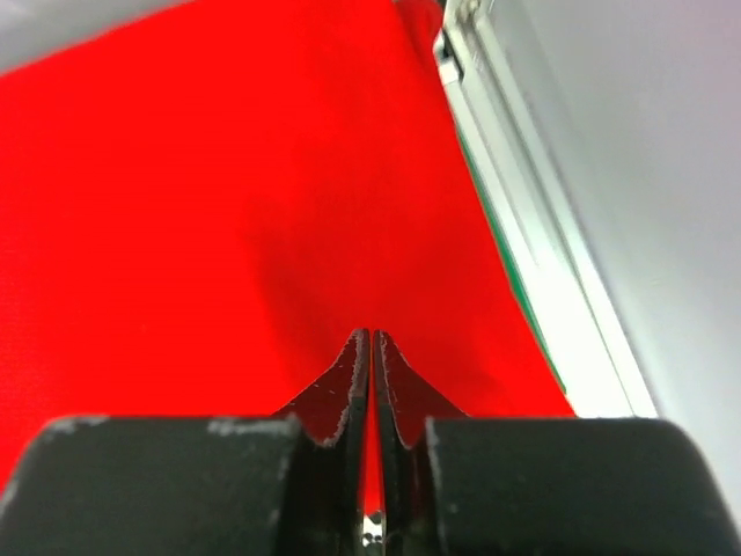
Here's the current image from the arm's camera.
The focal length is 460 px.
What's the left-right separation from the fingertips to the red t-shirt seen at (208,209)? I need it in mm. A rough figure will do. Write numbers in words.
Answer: Left by seventy-five millimetres
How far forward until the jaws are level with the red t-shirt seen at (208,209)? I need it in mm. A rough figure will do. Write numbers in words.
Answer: Eighty millimetres
